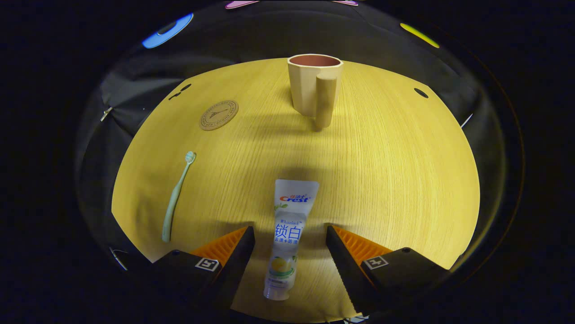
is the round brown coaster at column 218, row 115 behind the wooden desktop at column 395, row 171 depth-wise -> yes
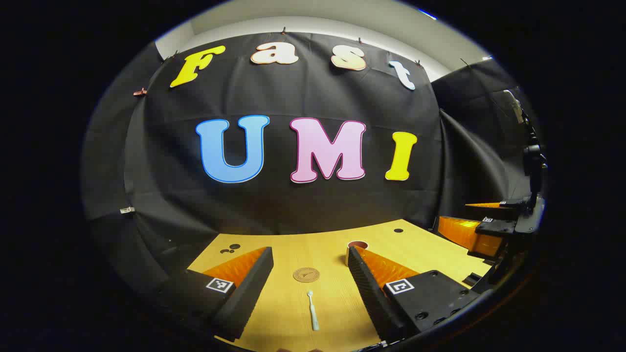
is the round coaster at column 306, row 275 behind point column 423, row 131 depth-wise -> no
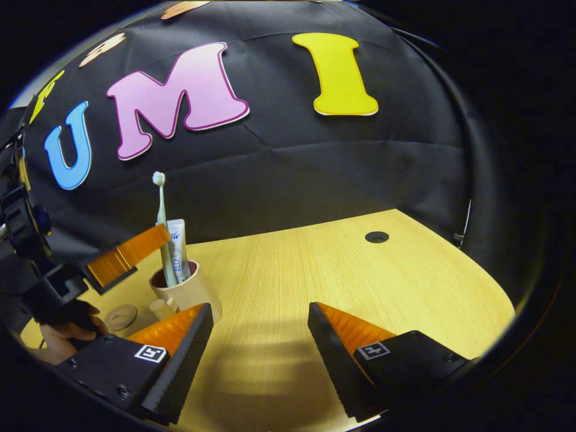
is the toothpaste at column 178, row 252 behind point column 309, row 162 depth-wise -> no
